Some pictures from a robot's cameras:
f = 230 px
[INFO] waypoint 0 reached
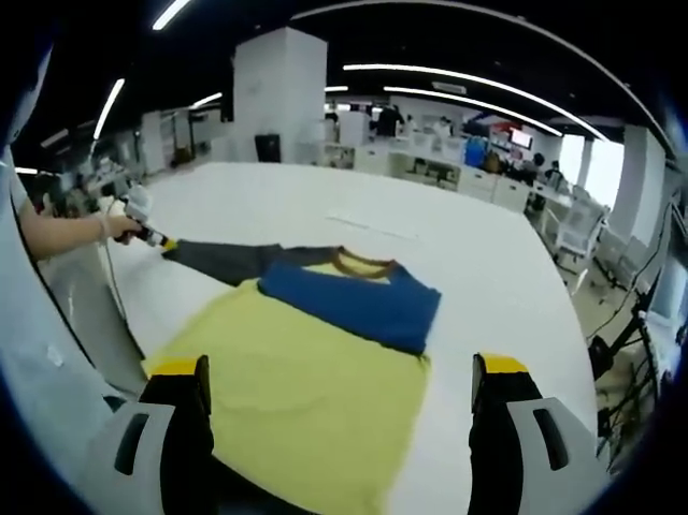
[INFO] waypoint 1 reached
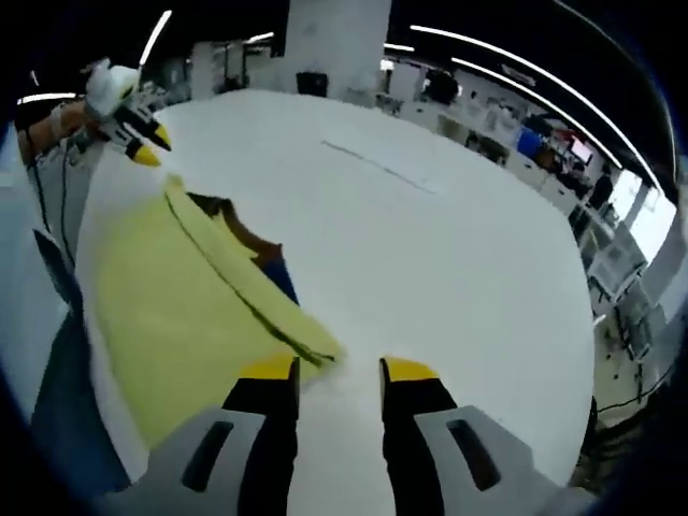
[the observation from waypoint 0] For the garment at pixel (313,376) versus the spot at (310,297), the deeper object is the spot at (310,297).
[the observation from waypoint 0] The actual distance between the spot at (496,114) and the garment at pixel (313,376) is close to 901 centimeters.
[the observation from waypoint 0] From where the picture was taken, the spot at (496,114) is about 532 centimeters away.
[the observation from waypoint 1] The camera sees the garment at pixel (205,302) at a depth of 18 centimeters.
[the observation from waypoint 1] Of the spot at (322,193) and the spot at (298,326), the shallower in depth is the spot at (298,326).
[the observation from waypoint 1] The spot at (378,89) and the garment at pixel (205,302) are 278 centimeters apart.
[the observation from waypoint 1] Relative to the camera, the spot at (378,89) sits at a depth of 206 centimeters.
